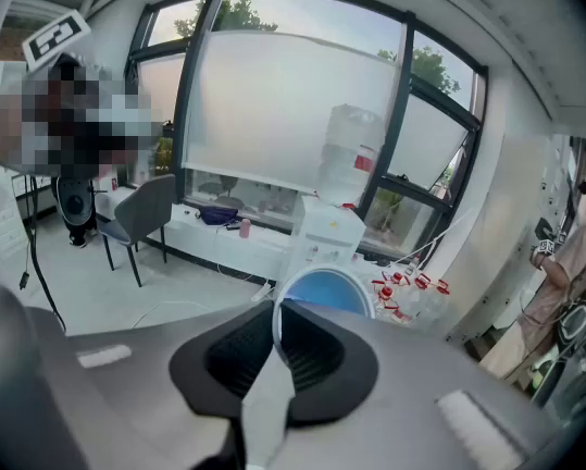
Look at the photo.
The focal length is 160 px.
Prompt: What's nearer the camera in this picture, the cup at (323, 294) or the dispenser at (332, 229)?
a: the cup
b: the dispenser
Response: a

Prompt: Quick one: depth of the surface at (221, 260)?
a: 49.7 inches
b: 16.0 inches
c: 28.2 inches
Response: a

Prompt: Estimate the distance from the camera to the surface at (266, 71).
a: 16.3 inches
b: 34.6 inches
Response: b

Prompt: how far the surface at (221, 260) from the cup at (323, 294)
a: 50.8 inches
b: 196.3 inches
c: 25.9 inches
d: 99.9 inches
Response: a

Prompt: The surface at (208, 128) is less than 27 inches from camera, true?
a: Yes
b: No
Response: b

Prompt: What's the range from the camera to the surface at (408, 192)?
a: 48.4 inches
b: 23.7 inches
c: 16.6 inches
d: 33.9 inches
Response: a

